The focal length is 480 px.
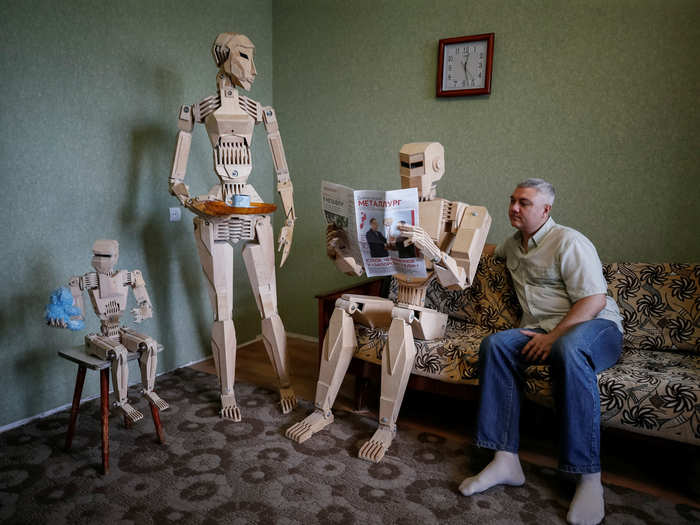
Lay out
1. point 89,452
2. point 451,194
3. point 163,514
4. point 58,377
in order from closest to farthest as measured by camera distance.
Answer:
1. point 163,514
2. point 89,452
3. point 58,377
4. point 451,194

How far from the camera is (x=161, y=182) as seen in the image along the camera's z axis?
2.87 metres

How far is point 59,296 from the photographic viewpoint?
75.5 inches

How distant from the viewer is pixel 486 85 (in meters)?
2.77

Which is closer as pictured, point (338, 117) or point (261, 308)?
point (261, 308)

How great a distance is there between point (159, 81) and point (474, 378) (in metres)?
2.37

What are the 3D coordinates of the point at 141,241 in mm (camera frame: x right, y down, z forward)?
(-1212, -122, 2785)

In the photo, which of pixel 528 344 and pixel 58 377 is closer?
pixel 528 344

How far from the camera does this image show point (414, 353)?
215 centimetres

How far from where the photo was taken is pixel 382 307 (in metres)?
2.32

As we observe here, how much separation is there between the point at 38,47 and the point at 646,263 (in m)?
3.09

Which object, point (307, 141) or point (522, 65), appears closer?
point (522, 65)

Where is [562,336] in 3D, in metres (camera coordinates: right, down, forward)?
(0.82, 0.28, 1.84)

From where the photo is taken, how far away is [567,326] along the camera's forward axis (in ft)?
6.29

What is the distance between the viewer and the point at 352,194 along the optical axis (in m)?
1.92

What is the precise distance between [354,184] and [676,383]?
2.19 m

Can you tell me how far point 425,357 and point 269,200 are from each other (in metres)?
2.00

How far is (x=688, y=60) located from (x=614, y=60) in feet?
1.05

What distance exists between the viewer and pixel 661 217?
2.46 m

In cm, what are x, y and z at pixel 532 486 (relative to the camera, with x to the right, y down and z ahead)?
(70, 86, 185)

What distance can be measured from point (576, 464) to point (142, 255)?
242cm

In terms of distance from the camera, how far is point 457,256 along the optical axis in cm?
208

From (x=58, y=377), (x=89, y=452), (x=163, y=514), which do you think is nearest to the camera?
(x=163, y=514)
